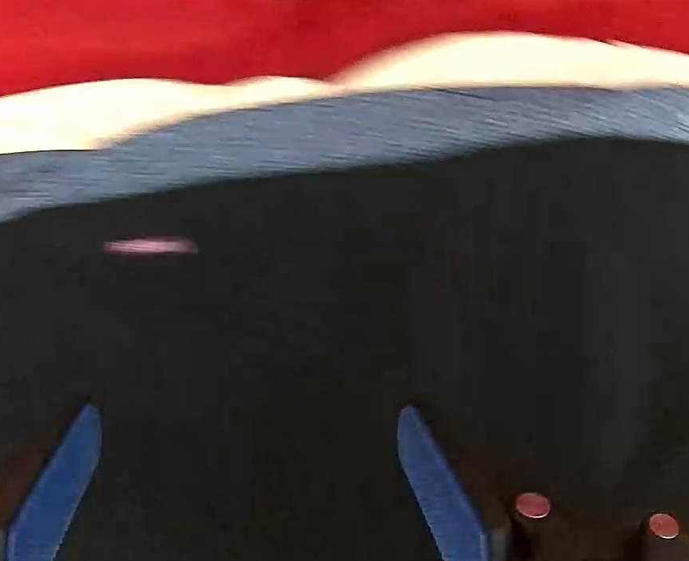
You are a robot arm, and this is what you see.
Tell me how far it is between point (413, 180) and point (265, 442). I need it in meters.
Approximately 0.117 m
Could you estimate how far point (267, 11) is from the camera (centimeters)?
Approximately 18.5 cm
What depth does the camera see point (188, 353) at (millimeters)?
Approximately 173 mm
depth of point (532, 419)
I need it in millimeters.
Approximately 163 mm
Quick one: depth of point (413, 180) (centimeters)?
Approximately 19.7 cm
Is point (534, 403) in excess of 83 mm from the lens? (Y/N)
Y
